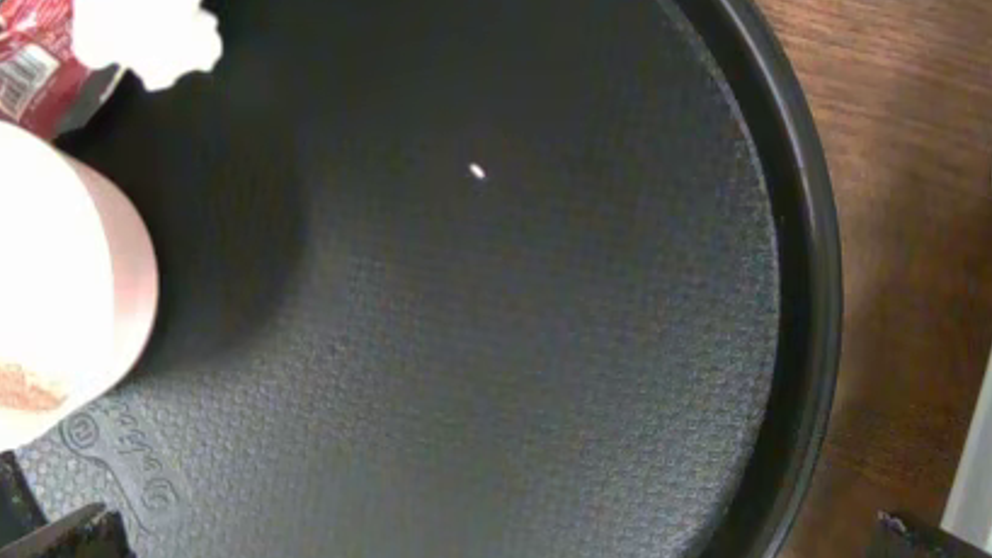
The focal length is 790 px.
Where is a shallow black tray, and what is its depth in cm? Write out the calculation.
Location: (449, 445)
Edge pixels: (112, 178), (819, 442)
Span in pixels = √((819 - 112)² + (442 - 178)²) = 755 px
Real span ≈ 28.3 cm
Distance = focal length · real span / span in pixels = 790 · 28.3 / 755 = 29.6 cm
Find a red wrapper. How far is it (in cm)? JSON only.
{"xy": [20, 69], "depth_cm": 30.3}
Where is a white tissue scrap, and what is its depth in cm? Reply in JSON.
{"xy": [144, 30], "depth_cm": 28.3}
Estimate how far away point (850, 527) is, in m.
0.266
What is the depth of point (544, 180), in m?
0.284
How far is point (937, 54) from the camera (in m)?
0.261
